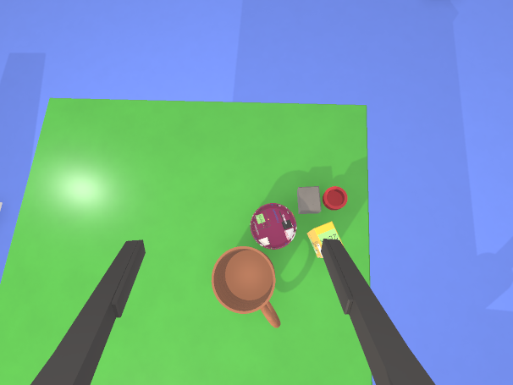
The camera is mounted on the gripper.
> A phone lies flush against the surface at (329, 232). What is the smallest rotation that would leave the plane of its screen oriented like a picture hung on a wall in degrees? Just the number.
90
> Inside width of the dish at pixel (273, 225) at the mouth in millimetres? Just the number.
72
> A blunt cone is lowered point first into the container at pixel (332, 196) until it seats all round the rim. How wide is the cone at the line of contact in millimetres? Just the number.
28
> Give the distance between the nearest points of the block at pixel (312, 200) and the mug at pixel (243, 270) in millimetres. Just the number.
85
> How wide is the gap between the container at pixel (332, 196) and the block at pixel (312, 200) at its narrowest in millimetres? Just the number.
8
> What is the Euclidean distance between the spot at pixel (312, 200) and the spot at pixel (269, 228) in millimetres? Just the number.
84
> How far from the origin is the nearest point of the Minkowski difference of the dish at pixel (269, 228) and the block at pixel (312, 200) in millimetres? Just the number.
9
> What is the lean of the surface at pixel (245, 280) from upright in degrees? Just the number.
90
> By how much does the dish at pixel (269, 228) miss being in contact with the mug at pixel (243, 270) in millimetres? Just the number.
8
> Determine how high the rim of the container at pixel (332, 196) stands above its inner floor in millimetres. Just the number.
14
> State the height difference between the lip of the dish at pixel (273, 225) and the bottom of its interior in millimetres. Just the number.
9
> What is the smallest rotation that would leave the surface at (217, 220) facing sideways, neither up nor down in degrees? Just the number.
90
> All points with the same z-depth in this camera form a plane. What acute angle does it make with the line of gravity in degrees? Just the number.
77
